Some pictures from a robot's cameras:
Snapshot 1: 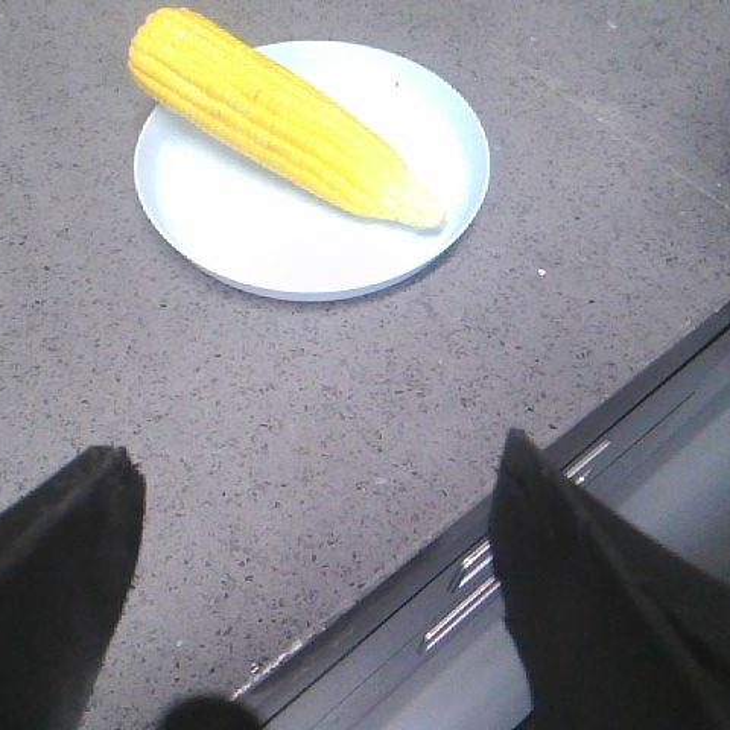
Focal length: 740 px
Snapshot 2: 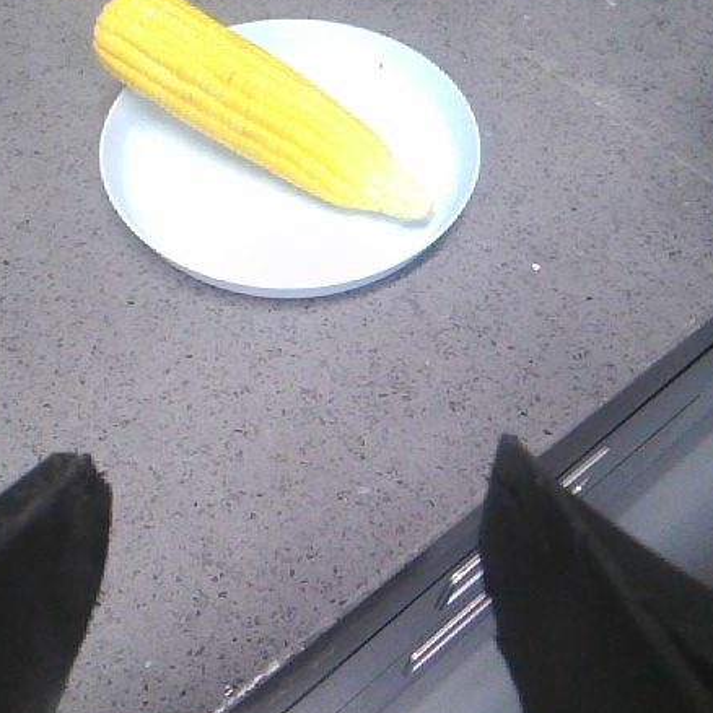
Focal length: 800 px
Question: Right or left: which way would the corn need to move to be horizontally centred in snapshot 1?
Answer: right

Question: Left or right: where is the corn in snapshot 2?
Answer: left

